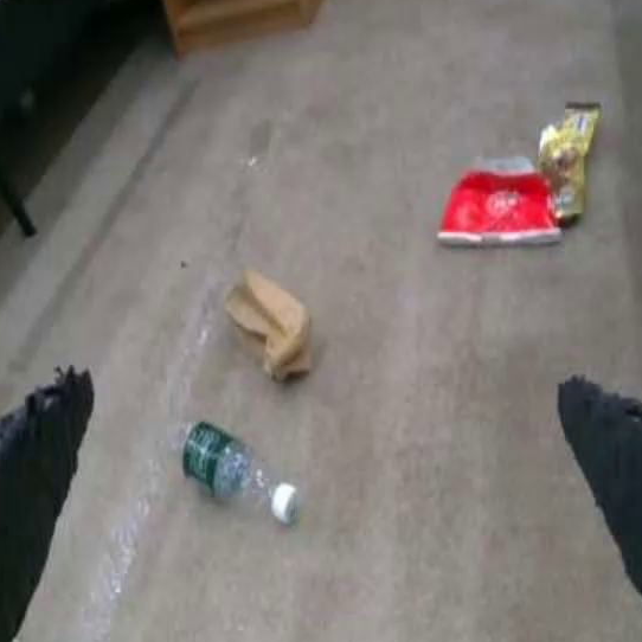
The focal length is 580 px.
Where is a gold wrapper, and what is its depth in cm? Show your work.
Pixel: (570, 155)
Endpoints: (536, 156), (586, 165)
Size in the image = √((586 - 536)² + (165 - 156)²) = 51 px
Physical size ≈ 7.3 cm
Depth = focal length × physical size / size in the image = 580 × 7.3 / 51 = 83.0 cm
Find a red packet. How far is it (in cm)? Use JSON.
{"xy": [496, 204], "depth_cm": 84.0}
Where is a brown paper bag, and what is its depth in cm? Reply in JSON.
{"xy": [271, 322], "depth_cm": 80.1}
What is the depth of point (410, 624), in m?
0.576
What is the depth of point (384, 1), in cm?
145.8
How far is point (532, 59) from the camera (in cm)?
110.2
